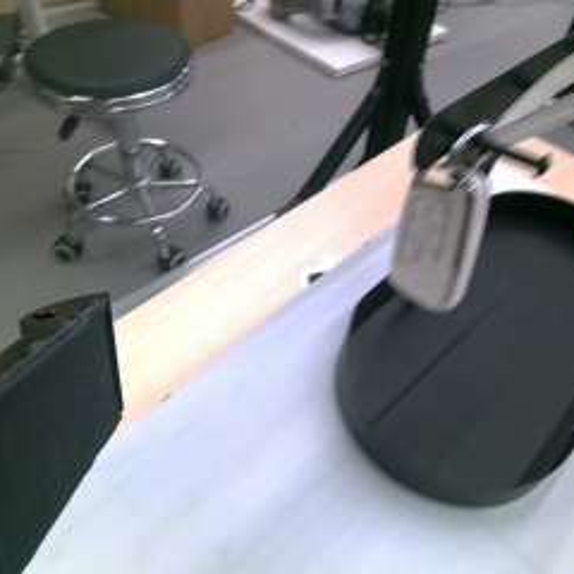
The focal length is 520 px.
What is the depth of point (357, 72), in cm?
200.5
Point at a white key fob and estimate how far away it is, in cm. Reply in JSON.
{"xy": [441, 223], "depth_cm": 22.5}
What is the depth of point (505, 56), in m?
2.306
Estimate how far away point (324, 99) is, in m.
1.851
